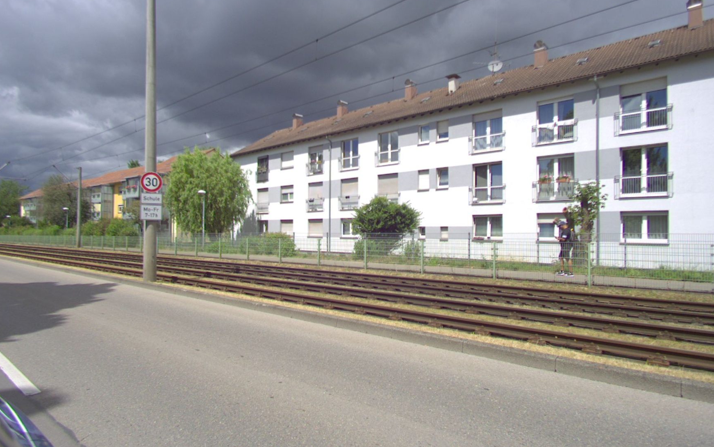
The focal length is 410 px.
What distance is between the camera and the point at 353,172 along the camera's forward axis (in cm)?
2872

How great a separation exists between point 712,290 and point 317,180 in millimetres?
24641

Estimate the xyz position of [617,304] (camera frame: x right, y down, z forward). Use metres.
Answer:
(5.78, 1.74, 9.31)

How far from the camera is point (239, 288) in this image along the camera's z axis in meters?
11.8

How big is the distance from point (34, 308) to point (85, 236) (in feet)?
129

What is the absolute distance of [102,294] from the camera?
9.69 meters

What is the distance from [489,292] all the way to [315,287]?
4.61 metres

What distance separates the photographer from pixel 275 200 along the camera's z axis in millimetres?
34512

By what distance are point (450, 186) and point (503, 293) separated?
1355cm

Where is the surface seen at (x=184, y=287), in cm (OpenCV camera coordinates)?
(-493, 178, 1151)

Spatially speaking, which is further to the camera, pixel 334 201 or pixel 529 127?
pixel 334 201

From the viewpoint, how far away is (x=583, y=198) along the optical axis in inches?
760

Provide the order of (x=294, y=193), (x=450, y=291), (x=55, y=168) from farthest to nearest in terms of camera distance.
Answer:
(x=55, y=168) → (x=294, y=193) → (x=450, y=291)

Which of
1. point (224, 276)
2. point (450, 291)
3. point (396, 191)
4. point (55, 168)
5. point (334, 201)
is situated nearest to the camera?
point (450, 291)

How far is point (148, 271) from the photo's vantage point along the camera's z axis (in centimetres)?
1715

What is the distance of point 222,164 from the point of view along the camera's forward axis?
103 ft

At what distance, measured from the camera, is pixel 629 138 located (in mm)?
18159

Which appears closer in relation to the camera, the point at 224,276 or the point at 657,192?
the point at 224,276

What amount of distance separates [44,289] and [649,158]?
74.3 ft

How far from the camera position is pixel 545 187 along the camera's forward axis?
20.8m

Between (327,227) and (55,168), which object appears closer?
(327,227)

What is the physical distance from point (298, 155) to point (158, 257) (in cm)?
1281

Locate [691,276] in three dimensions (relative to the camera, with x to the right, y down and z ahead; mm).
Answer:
(9150, 1411, 11512)
